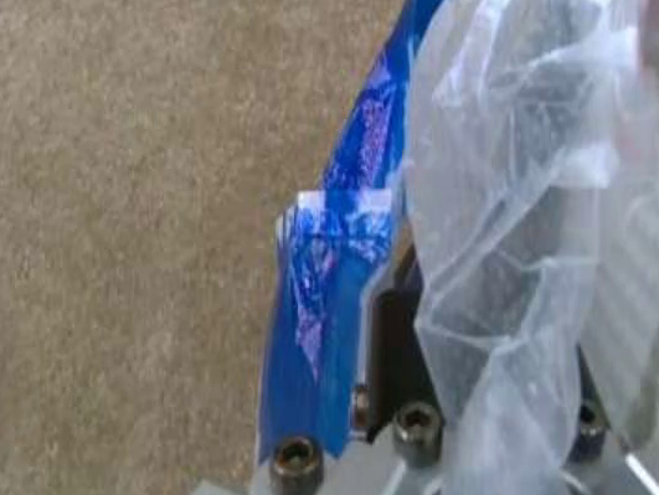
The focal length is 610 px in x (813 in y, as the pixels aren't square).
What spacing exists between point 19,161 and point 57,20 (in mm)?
84

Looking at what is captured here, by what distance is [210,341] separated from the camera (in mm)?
373

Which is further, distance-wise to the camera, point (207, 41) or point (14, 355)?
point (207, 41)

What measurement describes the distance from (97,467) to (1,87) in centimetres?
19.9

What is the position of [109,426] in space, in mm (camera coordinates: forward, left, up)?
(353, 122, -75)

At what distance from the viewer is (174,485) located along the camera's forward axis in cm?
34.5

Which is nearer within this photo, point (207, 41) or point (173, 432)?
point (173, 432)

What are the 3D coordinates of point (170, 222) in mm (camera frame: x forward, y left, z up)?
(397, 98, 11)

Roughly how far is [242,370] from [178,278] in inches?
2.33

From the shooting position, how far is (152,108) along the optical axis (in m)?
0.422

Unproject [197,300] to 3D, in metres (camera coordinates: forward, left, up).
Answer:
(0.381, 0.079, -0.025)

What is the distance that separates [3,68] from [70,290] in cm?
12.8

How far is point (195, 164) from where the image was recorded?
0.411 metres

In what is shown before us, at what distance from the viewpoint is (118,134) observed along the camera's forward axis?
414 mm

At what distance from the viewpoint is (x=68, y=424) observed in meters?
0.351

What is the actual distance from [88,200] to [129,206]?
2.4cm

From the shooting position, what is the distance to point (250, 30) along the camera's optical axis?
45.0 centimetres

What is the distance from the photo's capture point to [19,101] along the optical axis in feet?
1.361

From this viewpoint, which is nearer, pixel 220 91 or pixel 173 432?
pixel 173 432

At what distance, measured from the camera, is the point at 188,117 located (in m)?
0.422

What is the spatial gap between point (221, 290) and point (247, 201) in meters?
0.049
